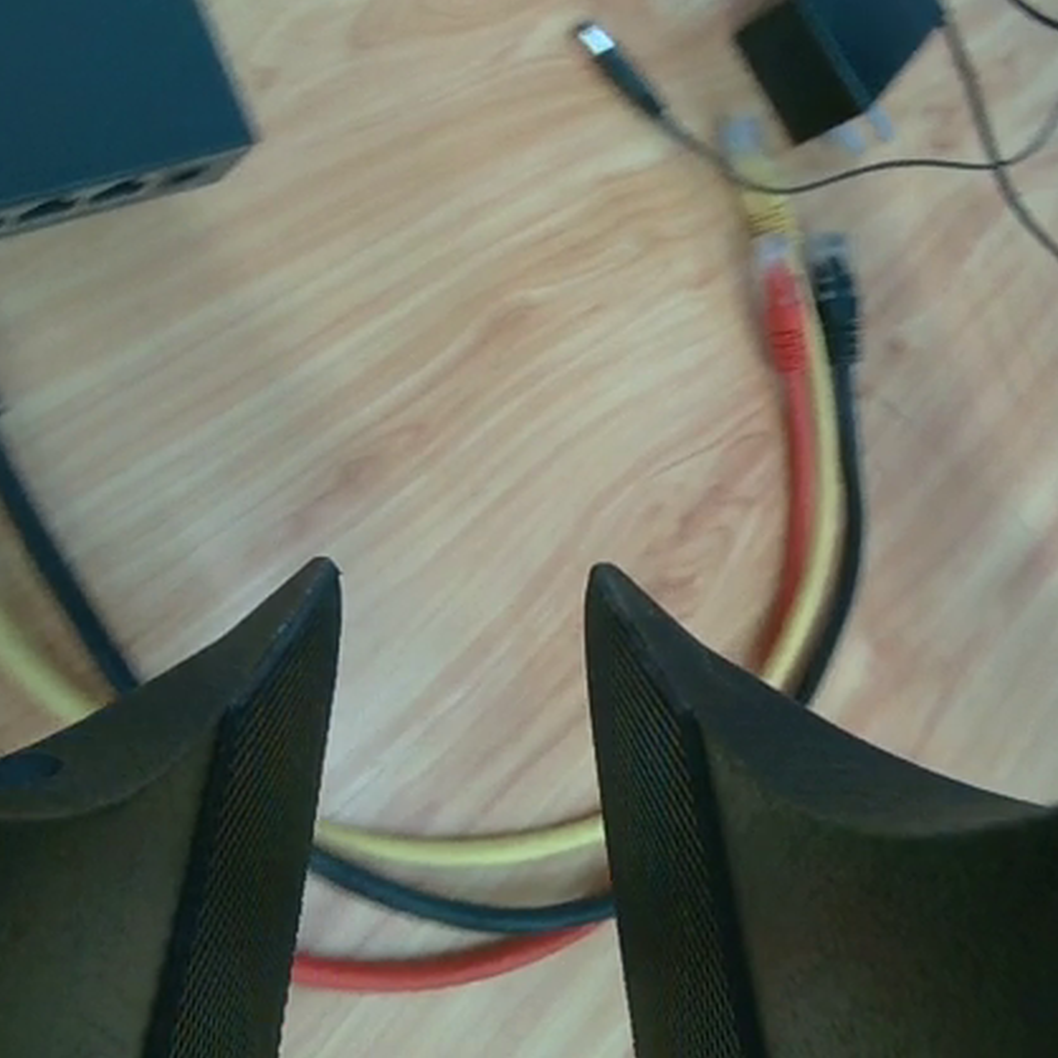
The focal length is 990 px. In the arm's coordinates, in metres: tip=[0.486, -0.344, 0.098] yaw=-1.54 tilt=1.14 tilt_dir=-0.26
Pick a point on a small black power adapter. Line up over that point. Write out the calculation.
Small black power adapter: pixel (823, 51)
Going straight down, the gripper lands at: (270, 615)
Gap right in the picture ≈ 0.161 m
Gap up in the picture ≈ 0.176 m
Picture right, in the arm's axes = (cos(yaw), sin(yaw)) = (cos(-1.54), sin(-1.54)) = (0.031, -1.000)
Picture up, in the arm's axes = (-sin(yaw), cos(yaw)) = (1.000, 0.031)
Move = gap right × picture right + gap up × picture up = 0.161 × (0.031, -1.000) + 0.176 × (1.000, 0.031) = (0.181, -0.156) m
Goal = tip + move = (0.486, -0.344) + (0.181, -0.156) = (0.667, -0.500) m
Distance to move = √(0.181² + (-0.156)²) = 0.239 m
Lined up before the move (within 0.02 m)? 0.239 ≥ 0.02, so no
